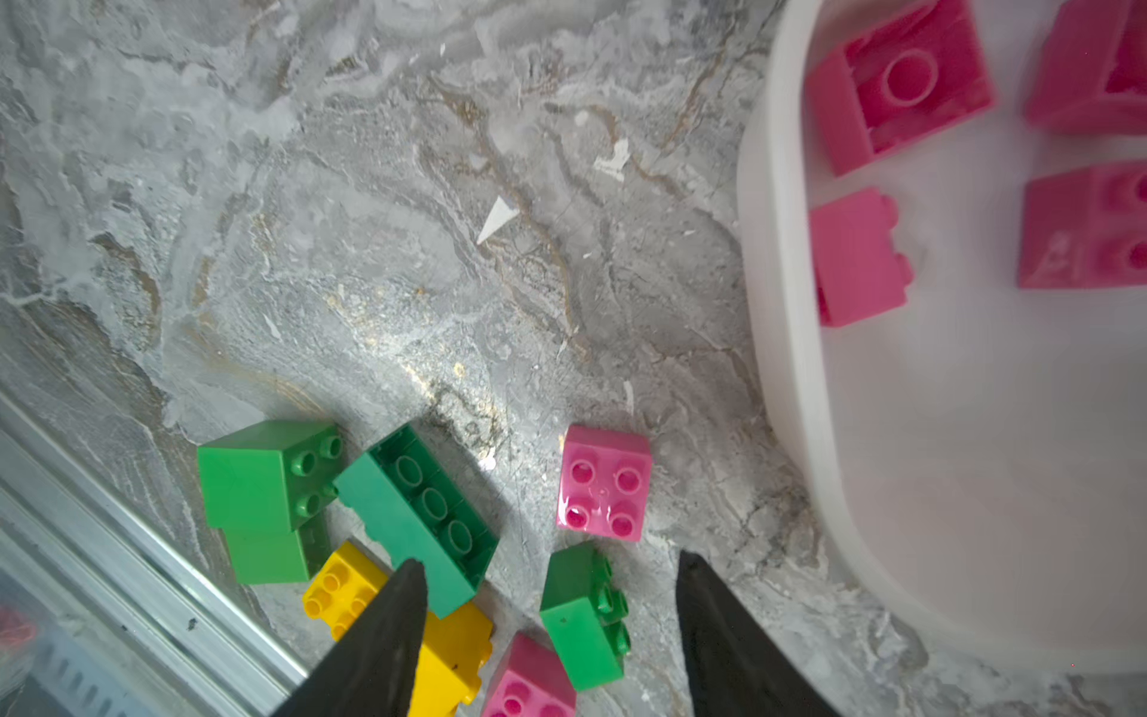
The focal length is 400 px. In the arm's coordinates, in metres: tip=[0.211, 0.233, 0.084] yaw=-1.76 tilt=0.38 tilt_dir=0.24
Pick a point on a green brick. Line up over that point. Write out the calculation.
Green brick: at (583, 603)
Spot straight below the gripper: (566, 482)
Gap right in the image ≈ 0.007 m
Gap up in the image ≈ -0.036 m
Image right, in the arm's axes = (cos(yaw), sin(yaw)) = (cos(-1.76), sin(-1.76)) = (-0.188, -0.982)
Image up, in the arm's axes = (-sin(yaw), cos(yaw)) = (0.982, -0.188)
Move = gap right × image right + gap up × image up = 0.007 × (-0.188, -0.982) + (-0.036) × (0.982, -0.188) = (-0.037, 0.000) m
New position = tip + move = (0.211, 0.233) + (-0.037, 0.000) = (0.174, 0.233) m
Distance to move = √((-0.037)² + 0.000²) = 0.037 m
Already lined up (within 0.02 m)? 0.037 ≥ 0.02, so no
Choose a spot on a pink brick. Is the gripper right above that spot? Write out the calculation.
Pink brick: at (902, 83)
Spot straight below the gripper: (566, 482)
Gap right in the image ≈ 0.094 m
Gap up in the image ≈ 0.117 m
Image right, in the arm's axes = (cos(yaw), sin(yaw)) = (cos(-1.76), sin(-1.76)) = (-0.188, -0.982)
Image up, in the arm's axes = (-sin(yaw), cos(yaw)) = (0.982, -0.188)
Move = gap right × image right + gap up × image up = 0.094 × (-0.188, -0.982) + 0.117 × (0.982, -0.188) = (0.097, -0.114) m
New position = tip + move = (0.211, 0.233) + (0.097, -0.114) = (0.308, 0.119) m
Distance to move = √(0.097² + (-0.114)²) = 0.150 m
Lined up (within 0.02 m)? 0.150 ≥ 0.02, so no
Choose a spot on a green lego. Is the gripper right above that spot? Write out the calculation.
Green lego: at (269, 556)
Spot straight below the gripper: (566, 482)
Gap right in the image ≈ -0.131 m
Gap up in the image ≈ -0.042 m
Image right, in the arm's axes = (cos(yaw), sin(yaw)) = (cos(-1.76), sin(-1.76)) = (-0.188, -0.982)
Image up, in the arm's axes = (-sin(yaw), cos(yaw)) = (0.982, -0.188)
Move = gap right × image right + gap up × image up = -0.131 × (-0.188, -0.982) + (-0.042) × (0.982, -0.188) = (-0.017, 0.137) m
New position = tip + move = (0.211, 0.233) + (-0.017, 0.137) = (0.194, 0.370) m
Distance to move = √((-0.017)² + 0.137²) = 0.138 m
Lined up (within 0.02 m)? 0.138 ≥ 0.02, so no
